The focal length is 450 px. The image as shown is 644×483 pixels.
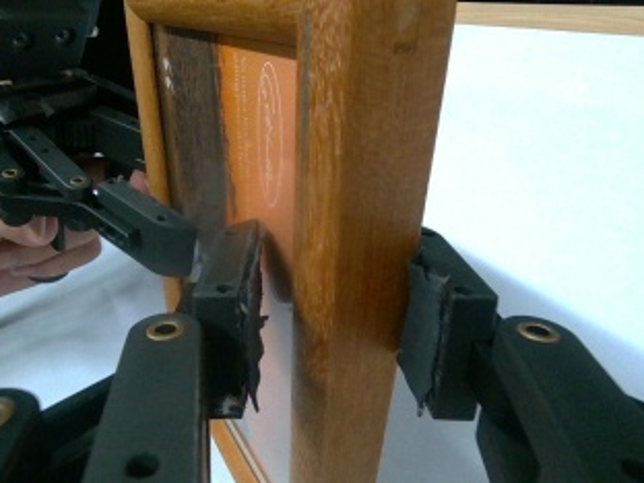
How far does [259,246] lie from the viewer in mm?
97

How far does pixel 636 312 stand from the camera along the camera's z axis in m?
0.19

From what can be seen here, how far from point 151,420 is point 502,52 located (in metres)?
0.41

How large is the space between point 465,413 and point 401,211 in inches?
1.45

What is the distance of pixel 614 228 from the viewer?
21.9 cm

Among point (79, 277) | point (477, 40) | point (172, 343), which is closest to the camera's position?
point (172, 343)

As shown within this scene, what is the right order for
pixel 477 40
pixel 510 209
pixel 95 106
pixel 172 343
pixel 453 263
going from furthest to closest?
pixel 477 40 → pixel 510 209 → pixel 95 106 → pixel 453 263 → pixel 172 343

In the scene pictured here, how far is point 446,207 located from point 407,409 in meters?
0.12

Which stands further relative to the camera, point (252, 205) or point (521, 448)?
point (252, 205)

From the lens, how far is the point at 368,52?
63 mm

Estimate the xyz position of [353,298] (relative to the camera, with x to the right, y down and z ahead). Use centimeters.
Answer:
(0.5, 1.0, 8.0)

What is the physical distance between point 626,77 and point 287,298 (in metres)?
0.31

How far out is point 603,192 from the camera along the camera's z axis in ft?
0.78

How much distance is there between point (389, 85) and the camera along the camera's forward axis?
66 mm

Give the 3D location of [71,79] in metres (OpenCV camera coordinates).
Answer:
(-0.116, -0.075, 0.197)

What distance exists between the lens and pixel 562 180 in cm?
25.1

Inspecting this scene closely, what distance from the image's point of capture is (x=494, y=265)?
22.2 centimetres

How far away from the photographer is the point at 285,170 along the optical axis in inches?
3.61

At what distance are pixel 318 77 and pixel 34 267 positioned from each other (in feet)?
0.70

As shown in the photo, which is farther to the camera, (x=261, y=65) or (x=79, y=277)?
(x=79, y=277)

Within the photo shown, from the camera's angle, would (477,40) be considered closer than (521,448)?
No

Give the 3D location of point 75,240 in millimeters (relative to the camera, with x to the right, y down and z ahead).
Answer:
(-120, 0, 207)

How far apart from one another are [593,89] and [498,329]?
29.5 cm
